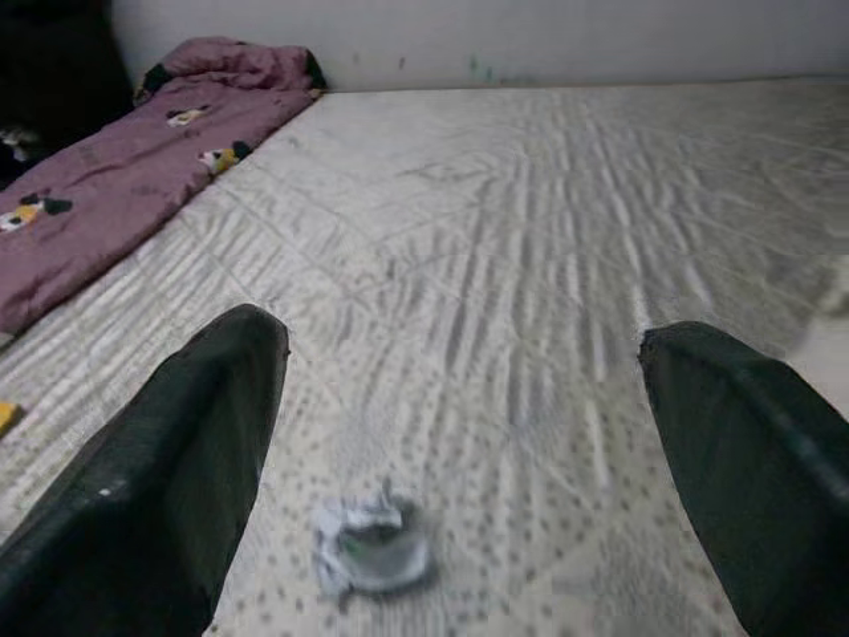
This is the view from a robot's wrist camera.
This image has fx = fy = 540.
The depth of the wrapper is 351 mm.
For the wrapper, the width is 81 mm.
